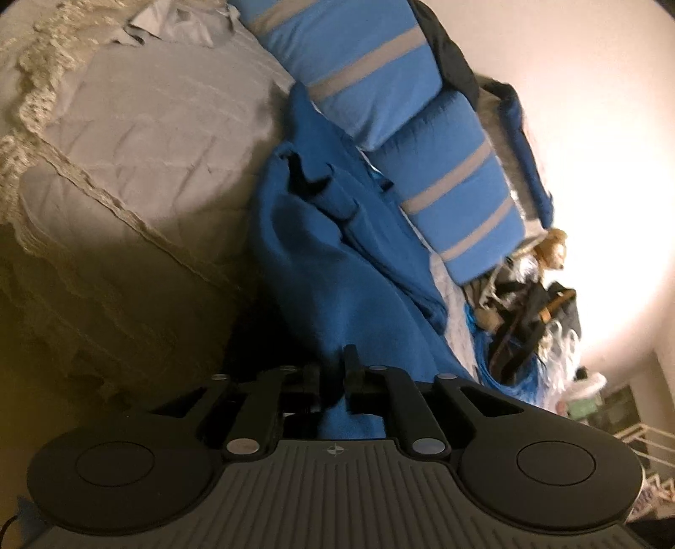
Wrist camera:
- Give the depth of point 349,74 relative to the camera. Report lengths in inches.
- Around 22.3 inches
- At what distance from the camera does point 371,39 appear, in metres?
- Around 0.518 metres
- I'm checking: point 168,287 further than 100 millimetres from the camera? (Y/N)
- Y
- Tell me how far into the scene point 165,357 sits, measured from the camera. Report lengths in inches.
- Around 6.5 inches
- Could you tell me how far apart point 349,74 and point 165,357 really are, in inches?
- Around 25.5 inches
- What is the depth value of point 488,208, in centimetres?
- Around 85.6 centimetres
